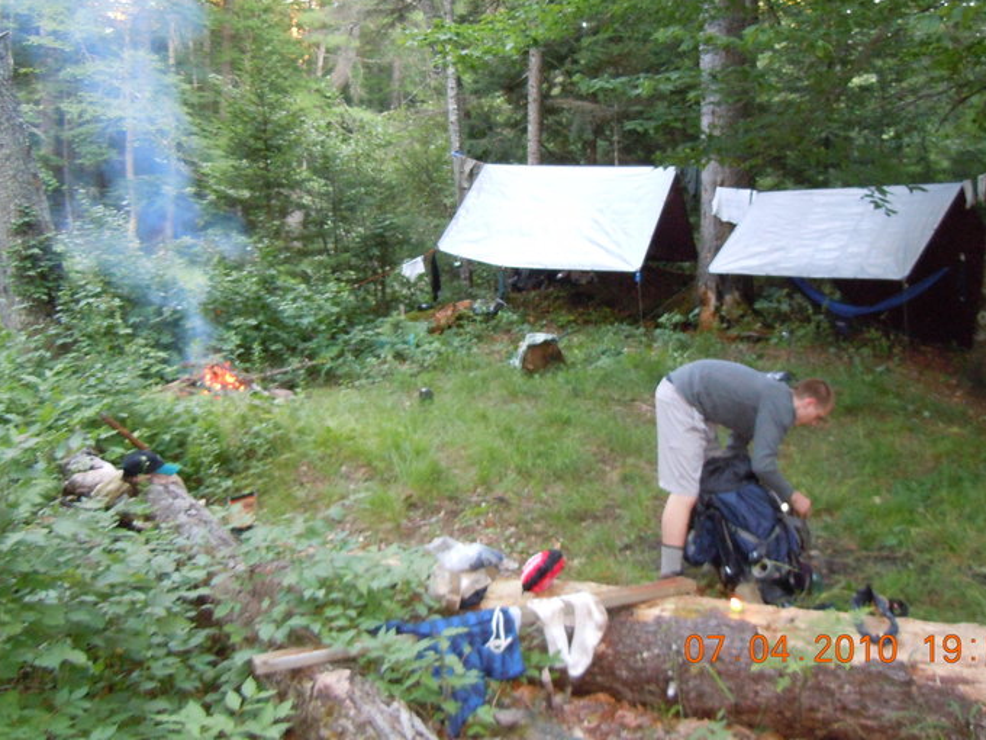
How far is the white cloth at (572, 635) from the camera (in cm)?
243.8
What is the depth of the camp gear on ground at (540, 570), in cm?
268.6
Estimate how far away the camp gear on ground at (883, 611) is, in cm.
254.9
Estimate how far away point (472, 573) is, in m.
2.695
